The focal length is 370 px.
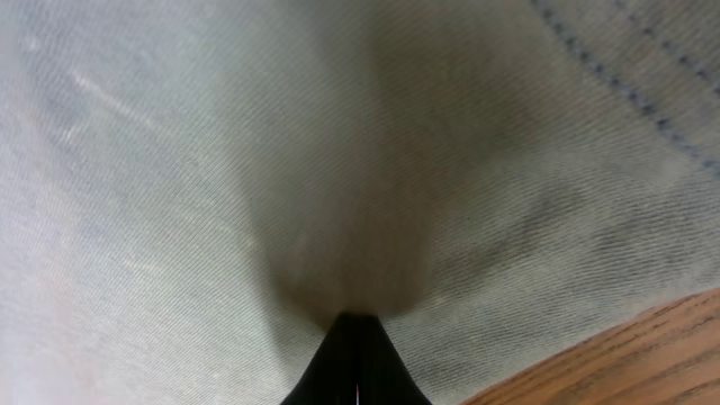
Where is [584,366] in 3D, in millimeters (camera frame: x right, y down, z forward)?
(57, 42, 91)

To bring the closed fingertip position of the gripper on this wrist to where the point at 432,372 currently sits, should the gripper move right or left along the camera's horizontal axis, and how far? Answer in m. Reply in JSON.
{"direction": "right", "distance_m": 0.021}

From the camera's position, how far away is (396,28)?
0.060 m

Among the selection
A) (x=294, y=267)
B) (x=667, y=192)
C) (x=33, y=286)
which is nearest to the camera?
(x=667, y=192)

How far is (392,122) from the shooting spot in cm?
6.8

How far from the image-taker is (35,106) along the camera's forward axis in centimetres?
7.8

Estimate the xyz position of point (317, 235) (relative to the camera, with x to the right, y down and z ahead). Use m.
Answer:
(-0.009, 0.008, 0.083)

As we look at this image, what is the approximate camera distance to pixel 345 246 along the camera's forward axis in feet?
0.275

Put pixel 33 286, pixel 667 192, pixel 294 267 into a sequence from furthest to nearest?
pixel 33 286, pixel 294 267, pixel 667 192

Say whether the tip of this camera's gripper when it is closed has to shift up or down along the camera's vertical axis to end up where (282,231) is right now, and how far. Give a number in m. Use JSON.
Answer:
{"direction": "up", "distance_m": 0.028}

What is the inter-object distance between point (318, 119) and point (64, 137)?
0.196 ft

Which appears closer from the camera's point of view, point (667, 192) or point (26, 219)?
point (667, 192)

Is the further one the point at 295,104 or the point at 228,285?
the point at 228,285

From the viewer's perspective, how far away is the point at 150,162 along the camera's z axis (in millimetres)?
81

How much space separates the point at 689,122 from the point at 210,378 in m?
0.138

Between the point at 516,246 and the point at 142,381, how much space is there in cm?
13.1

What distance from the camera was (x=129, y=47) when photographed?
6.9 centimetres

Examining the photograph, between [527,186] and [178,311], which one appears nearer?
[527,186]

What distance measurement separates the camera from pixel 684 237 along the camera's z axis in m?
0.068

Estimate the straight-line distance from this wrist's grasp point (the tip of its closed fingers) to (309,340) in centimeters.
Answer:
1.5

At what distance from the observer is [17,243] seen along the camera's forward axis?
0.101m

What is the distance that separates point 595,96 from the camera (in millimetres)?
61

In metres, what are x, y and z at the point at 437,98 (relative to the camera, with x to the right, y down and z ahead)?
(0.014, -0.018, 0.065)

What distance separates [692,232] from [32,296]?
171 millimetres

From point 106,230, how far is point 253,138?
0.169ft

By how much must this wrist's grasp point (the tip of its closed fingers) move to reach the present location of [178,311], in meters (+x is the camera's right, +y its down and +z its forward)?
(-0.051, -0.003, 0.010)
